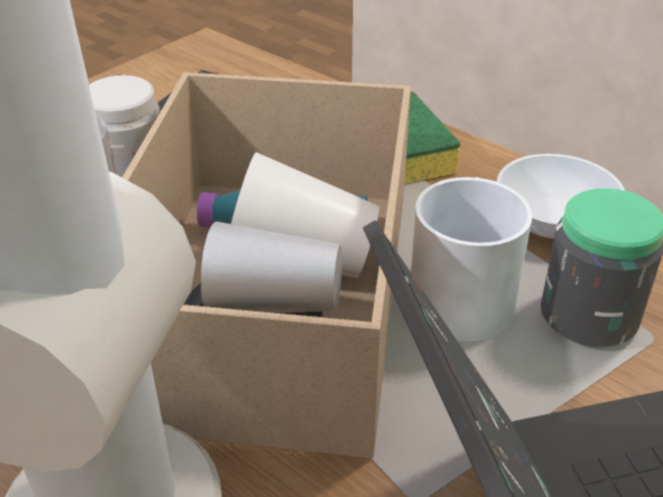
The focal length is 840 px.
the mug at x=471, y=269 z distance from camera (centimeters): 60.3
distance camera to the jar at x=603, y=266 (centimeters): 59.0
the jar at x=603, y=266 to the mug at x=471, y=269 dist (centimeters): 9.1
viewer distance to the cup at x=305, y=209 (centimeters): 63.5
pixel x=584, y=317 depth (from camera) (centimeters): 62.1
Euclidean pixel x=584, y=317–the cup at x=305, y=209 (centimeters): 22.2
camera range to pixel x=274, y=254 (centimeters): 56.4
